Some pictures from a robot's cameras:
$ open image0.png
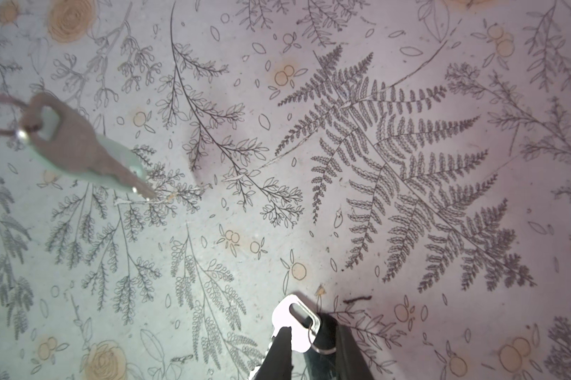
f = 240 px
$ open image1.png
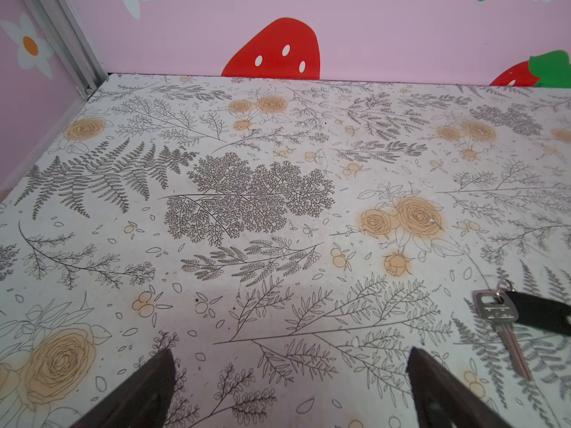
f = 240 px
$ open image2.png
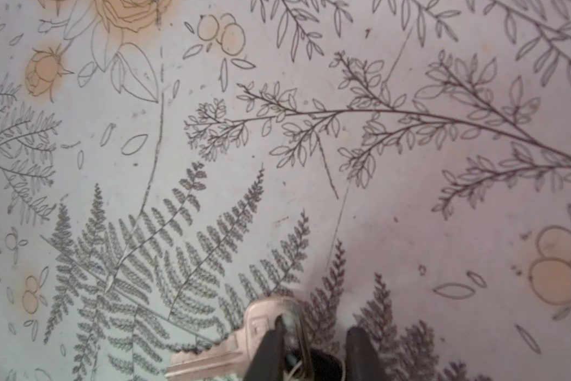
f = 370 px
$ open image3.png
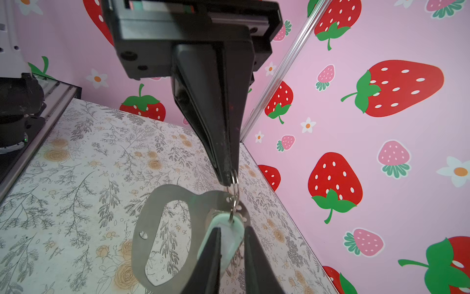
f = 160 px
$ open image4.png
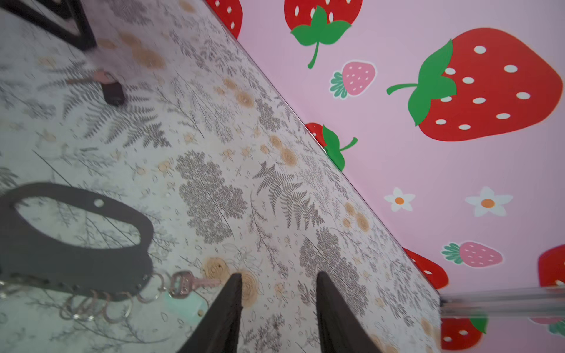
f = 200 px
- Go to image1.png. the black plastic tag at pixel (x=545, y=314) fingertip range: 0.189 metres.
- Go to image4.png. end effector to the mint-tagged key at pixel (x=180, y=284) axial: 0.080 metres.
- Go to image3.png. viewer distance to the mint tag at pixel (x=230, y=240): 0.098 metres.
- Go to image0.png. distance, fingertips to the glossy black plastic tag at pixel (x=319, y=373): 0.038 metres.
